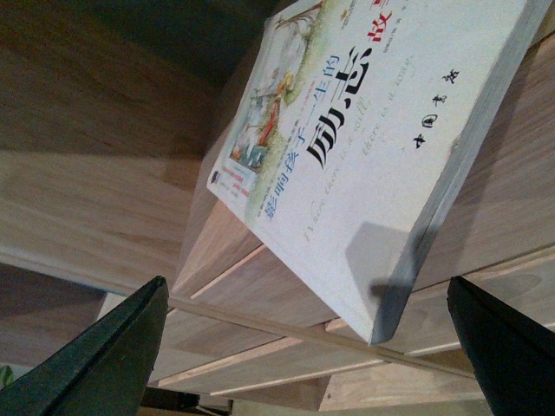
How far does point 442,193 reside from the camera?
0.091 metres

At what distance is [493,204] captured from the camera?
168mm

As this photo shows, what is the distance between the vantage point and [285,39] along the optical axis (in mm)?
221

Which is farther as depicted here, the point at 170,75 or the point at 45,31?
the point at 170,75

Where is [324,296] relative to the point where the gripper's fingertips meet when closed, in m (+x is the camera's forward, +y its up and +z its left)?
(0.017, -0.006, -0.008)

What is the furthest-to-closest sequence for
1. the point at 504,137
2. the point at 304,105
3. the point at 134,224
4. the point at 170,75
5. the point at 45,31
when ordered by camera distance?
the point at 170,75 > the point at 45,31 > the point at 134,224 > the point at 304,105 > the point at 504,137

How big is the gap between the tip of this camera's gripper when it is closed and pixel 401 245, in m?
0.030

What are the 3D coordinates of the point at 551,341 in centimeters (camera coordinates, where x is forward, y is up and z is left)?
(7.2, -2.7, -5.8)

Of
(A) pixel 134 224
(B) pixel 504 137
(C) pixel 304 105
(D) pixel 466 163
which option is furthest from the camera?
(A) pixel 134 224

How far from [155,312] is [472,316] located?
0.084 meters

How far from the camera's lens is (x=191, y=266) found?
0.282m

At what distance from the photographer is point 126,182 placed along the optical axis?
33.3 centimetres

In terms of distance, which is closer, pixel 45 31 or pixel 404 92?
pixel 404 92

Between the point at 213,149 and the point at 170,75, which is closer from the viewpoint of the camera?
the point at 213,149

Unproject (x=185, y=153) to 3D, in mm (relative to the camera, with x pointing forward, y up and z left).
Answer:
(392, 66, 104)

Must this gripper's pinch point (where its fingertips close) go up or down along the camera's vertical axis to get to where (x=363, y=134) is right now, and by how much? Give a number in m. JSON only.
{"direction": "up", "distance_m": 0.050}

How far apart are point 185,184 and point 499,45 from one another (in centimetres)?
32.5

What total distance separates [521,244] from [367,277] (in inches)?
6.02

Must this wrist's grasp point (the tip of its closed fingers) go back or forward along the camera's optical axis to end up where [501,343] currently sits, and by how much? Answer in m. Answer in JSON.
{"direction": "back", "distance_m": 0.020}

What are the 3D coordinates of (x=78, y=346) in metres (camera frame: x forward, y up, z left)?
(0.070, -0.027, 0.041)

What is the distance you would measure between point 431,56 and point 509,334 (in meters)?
0.081

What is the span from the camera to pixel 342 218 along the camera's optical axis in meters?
0.119

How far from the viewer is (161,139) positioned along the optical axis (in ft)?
1.255

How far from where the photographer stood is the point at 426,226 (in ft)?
0.301

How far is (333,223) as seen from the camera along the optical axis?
4.84 inches

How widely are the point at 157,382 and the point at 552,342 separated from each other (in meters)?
0.842

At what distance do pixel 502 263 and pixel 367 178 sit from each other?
16.9cm
